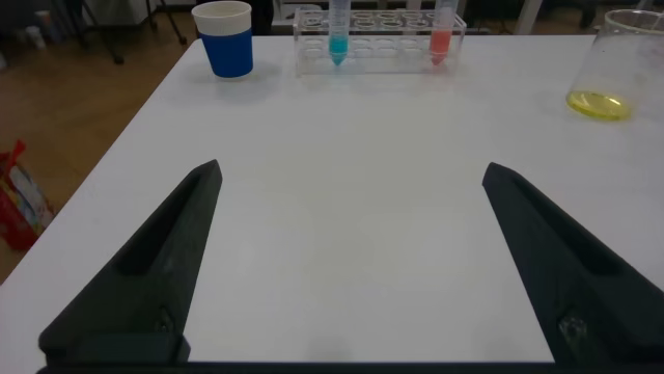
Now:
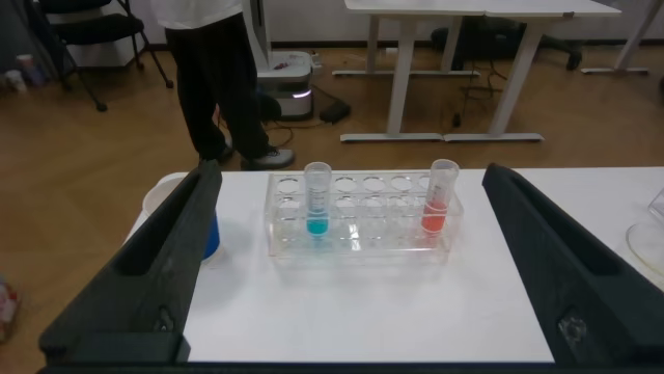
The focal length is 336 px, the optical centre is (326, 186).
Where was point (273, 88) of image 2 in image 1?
hidden
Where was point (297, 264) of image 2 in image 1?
[320, 79]
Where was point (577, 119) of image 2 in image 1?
hidden
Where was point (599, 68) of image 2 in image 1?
hidden
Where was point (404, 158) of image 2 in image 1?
hidden
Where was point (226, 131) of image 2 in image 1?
hidden
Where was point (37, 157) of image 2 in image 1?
[61, 102]
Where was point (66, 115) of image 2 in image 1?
[85, 68]
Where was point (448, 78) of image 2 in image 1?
hidden
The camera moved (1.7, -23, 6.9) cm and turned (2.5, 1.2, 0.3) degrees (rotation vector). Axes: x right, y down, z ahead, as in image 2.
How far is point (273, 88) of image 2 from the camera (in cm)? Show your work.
Match in image 1: hidden, so can't triangulate
Depth by eye ≈ 201.4 cm
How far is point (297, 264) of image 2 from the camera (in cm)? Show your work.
Match in image 1: (320, 79)
Lens distortion: small
Without the rotation = (320, 79) rotated by (-2.5, -1.2, -0.3) degrees = (313, 95)
Shift in y = 95 - 264 = -169 px
Pixels from centre = 95 - 186 = -91 px
Depth = (focal length × move down - pixels from centre × move ahead) / shift = (336 × (-23) - (-91) × 6.9) / (-169) = (-7728 - (-627.9)) / (-169) = -7100.1 / (-169) = 42.0 cm
